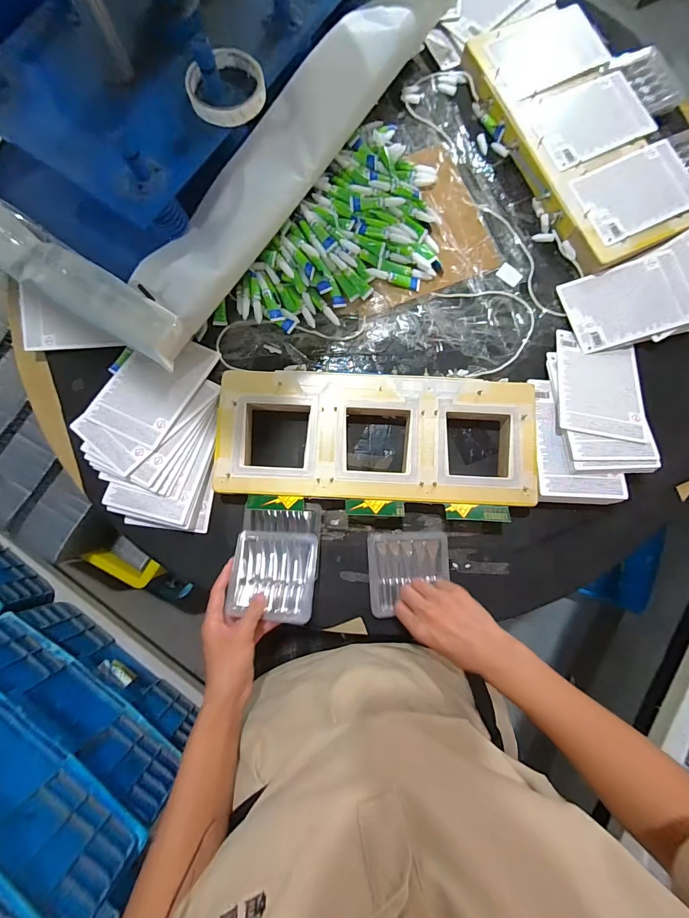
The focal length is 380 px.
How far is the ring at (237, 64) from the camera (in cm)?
44.1
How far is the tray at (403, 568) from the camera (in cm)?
49.1
